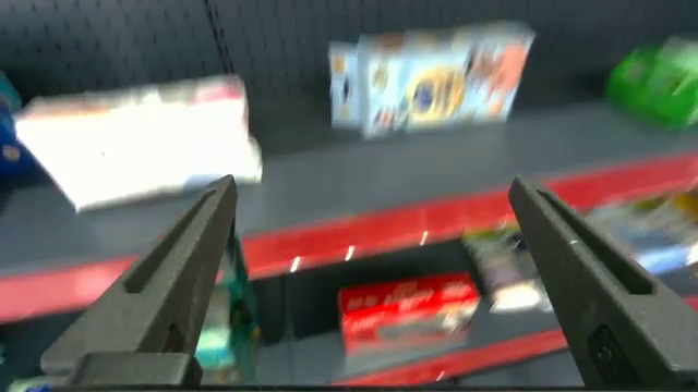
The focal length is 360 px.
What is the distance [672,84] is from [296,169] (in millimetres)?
494

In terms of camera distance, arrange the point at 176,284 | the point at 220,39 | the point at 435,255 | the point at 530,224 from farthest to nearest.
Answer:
the point at 435,255, the point at 220,39, the point at 530,224, the point at 176,284

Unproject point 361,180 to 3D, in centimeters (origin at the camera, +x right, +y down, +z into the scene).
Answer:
(1.3, -2.4, 42.4)

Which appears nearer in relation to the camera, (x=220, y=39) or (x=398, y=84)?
(x=398, y=84)

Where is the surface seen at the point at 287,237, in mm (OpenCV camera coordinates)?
(-66, 39, 373)

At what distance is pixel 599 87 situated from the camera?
57.6cm

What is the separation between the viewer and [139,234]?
381mm

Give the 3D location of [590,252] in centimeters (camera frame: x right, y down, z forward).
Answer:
(6.1, 1.3, 9.0)

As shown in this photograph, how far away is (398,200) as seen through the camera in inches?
15.30

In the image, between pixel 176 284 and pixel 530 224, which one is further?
pixel 530 224

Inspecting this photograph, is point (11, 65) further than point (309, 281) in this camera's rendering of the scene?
No

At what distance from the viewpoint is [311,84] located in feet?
1.978

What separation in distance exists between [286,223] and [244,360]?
380 millimetres

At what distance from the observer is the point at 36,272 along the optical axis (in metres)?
0.352

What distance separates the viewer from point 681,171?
428 mm

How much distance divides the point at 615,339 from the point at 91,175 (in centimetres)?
46.3

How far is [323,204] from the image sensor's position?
15.59 inches

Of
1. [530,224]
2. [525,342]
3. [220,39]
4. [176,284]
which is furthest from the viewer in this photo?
[525,342]

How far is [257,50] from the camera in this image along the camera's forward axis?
0.561 metres

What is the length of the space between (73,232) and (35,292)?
6.7 centimetres

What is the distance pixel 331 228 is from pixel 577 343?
29.6 cm

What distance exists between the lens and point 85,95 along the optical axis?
55.0 cm

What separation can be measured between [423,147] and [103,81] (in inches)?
19.62
